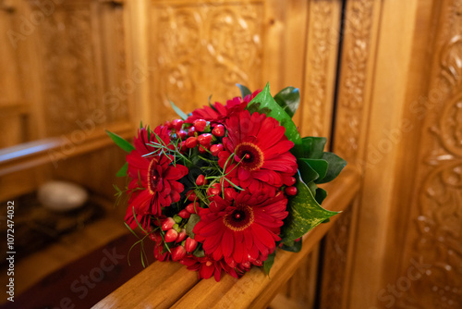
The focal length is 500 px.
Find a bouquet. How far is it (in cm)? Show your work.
Position in the image: (226, 184)
Endpoints: (127, 210), (335, 154)
Apparent size = sqrt((335 - 127)^2 + (210 - 154)^2) = 215 px
Actual size ≈ 22.4 cm
Depth = focal length * actual size / apparent size = 500 * 22.4 / 215 = 52.1 cm
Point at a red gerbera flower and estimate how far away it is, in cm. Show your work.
Position in the image: (151, 178)
Endpoints: (146, 227), (157, 127)
Apparent size = sqrt((157 - 146)^2 + (227 - 127)^2) = 101 px
Actual size ≈ 10.6 cm
Depth = focal length * actual size / apparent size = 500 * 10.6 / 101 = 52.5 cm
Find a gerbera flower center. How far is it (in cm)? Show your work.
Position in the image: (152, 177)
Endpoints: (152, 192), (153, 159)
Apparent size = sqrt((153 - 152)^2 + (192 - 159)^2) = 33 px
Actual size ≈ 3.5 cm
Depth = focal length * actual size / apparent size = 500 * 3.5 / 33 = 53.0 cm
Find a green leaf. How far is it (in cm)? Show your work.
Position in the image: (279, 117)
Endpoints: (261, 92), (301, 154)
Apparent size = sqrt((301 - 261)^2 + (154 - 92)^2) = 74 px
Actual size ≈ 7.9 cm
Depth = focal length * actual size / apparent size = 500 * 7.9 / 74 = 53.4 cm
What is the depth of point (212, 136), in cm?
52.8
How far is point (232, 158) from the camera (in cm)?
51.0
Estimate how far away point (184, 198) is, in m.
0.54
